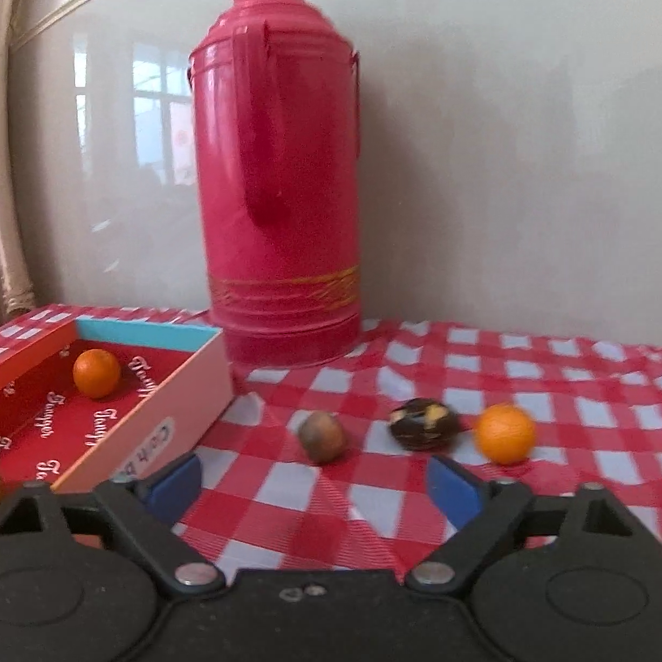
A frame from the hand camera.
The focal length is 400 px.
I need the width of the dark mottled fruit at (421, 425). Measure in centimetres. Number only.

3.1

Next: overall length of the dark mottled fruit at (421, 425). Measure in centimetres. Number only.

4.4

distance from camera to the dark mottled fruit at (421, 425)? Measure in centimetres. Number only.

22.3

